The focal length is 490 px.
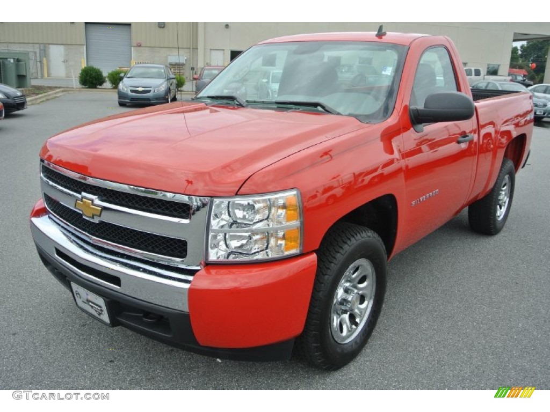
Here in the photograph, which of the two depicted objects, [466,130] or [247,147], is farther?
[466,130]

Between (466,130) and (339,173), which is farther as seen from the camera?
(466,130)

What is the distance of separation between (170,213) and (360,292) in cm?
127

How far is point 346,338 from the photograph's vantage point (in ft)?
9.36

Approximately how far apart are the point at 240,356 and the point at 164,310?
1.42 feet

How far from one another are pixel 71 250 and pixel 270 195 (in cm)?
116

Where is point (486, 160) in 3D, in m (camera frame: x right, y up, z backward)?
(1.82, 0.39, -4.26)

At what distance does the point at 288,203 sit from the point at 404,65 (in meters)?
1.68

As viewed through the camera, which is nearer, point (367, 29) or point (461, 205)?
point (461, 205)

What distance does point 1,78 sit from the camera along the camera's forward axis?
66.8 feet

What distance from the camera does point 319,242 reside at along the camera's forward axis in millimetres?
2373

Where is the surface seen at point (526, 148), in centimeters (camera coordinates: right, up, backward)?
(278, 63, -547)

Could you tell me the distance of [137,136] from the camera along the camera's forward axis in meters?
2.67

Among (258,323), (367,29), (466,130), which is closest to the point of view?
(258,323)

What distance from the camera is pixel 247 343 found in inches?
90.0

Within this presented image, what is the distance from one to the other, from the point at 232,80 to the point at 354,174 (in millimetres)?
1776

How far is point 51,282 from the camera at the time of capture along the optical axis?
12.4 ft

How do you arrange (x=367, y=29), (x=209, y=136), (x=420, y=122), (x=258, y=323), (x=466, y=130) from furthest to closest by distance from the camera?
(x=367, y=29) → (x=466, y=130) → (x=420, y=122) → (x=209, y=136) → (x=258, y=323)

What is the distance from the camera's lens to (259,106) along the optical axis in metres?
3.41

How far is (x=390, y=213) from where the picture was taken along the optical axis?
3.11m

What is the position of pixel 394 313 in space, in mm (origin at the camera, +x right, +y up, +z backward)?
(847, -764, -3508)

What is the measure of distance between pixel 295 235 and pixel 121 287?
870 millimetres

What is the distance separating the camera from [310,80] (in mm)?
3479
